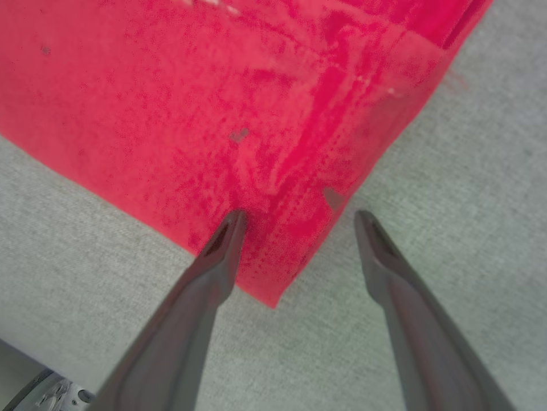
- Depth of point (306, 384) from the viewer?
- 12.6cm
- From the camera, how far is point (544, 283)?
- 10.0cm
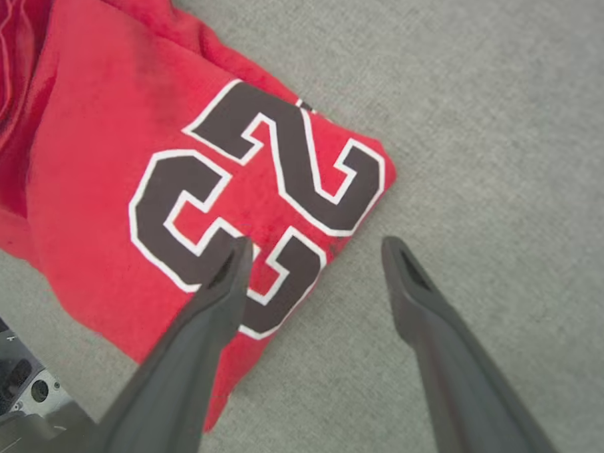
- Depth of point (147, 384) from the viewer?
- 6.0cm
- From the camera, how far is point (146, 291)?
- 12.9cm
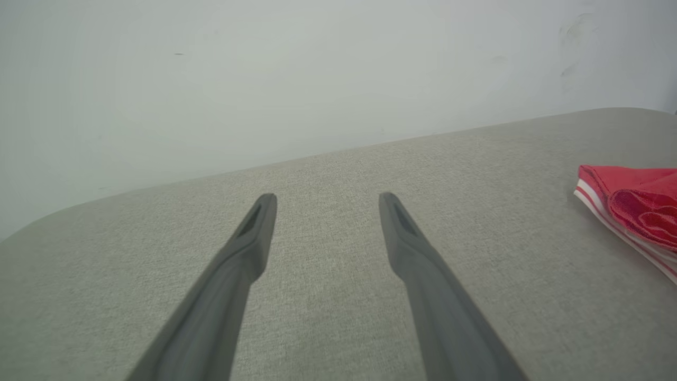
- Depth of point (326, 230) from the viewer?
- 24.2cm
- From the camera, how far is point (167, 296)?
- 20.1cm
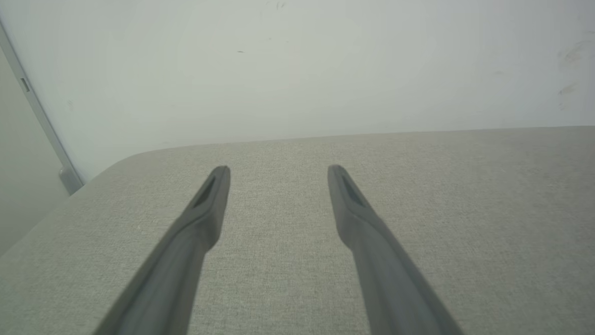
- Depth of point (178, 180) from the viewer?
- 39.3cm
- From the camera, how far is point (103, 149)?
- 75.2cm
